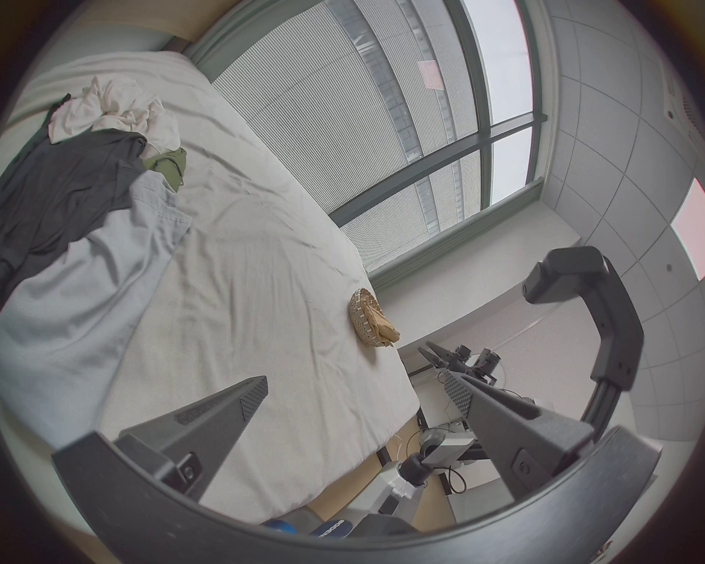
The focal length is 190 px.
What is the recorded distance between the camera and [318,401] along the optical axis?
14.57 inches

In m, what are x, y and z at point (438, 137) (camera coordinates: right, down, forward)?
(0.714, -1.206, 1.248)

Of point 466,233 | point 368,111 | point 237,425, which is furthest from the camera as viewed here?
point 466,233

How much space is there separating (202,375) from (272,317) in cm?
20.3

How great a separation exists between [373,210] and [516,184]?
207.1 cm

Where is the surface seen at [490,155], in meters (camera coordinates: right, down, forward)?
(1.410, -1.305, 1.453)

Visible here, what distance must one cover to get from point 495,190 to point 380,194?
1.614 meters

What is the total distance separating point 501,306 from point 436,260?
1.085 meters

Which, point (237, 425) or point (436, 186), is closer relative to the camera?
point (237, 425)

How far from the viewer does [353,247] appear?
1.727 metres

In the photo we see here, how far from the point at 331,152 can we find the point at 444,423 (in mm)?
3120

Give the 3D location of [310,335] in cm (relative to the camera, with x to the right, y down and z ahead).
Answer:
(-11.0, 13.8, 48.1)

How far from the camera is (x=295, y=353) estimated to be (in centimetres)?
40.0

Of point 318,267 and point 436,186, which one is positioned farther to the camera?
point 436,186

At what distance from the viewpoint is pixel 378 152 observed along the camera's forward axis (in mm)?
1288

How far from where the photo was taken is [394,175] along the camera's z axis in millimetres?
1470

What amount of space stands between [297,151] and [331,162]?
10.52 inches

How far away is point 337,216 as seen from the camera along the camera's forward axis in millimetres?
1591

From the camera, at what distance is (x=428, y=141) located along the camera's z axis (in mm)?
1272

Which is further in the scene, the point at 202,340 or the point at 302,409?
the point at 302,409

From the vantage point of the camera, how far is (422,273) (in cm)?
222.9

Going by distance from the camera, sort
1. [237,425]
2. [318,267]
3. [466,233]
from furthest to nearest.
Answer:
[466,233], [318,267], [237,425]

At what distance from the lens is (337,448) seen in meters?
0.324
